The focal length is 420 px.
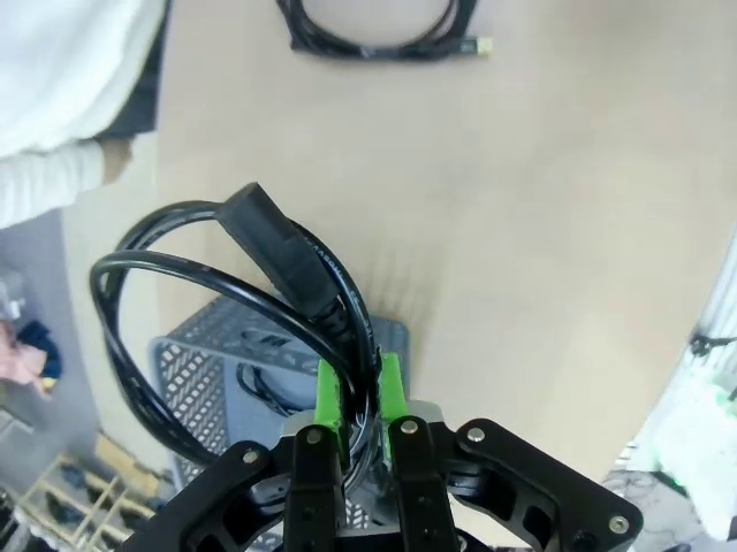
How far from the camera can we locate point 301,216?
0.380m

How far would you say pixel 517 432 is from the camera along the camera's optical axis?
1.457ft

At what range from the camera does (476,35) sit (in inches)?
11.49

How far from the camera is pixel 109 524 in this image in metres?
2.012

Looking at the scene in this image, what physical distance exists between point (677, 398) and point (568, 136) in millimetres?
529

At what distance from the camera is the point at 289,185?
370 mm

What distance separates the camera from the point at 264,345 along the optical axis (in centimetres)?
32.6

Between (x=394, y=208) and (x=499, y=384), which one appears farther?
(x=499, y=384)

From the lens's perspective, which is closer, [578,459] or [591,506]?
[591,506]

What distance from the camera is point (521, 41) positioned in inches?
11.32

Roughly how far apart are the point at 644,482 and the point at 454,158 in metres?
2.100

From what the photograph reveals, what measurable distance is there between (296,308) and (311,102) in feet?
0.864

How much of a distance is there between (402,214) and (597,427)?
341 mm

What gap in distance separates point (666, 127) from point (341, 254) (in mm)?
329

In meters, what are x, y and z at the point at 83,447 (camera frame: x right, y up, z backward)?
(-1.956, -1.133, -2.217)

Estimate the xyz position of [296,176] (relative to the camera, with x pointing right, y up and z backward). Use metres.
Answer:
(-0.066, 0.095, -0.365)

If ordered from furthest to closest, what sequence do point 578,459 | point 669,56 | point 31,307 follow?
point 31,307, point 578,459, point 669,56

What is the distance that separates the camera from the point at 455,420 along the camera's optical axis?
1.468 ft

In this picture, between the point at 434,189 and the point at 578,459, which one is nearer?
the point at 434,189

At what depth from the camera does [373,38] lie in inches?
12.01

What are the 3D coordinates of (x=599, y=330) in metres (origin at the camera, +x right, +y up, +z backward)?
(0.233, -0.049, -0.379)

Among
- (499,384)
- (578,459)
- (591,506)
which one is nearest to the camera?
(591,506)

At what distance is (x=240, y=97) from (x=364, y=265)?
19.5cm
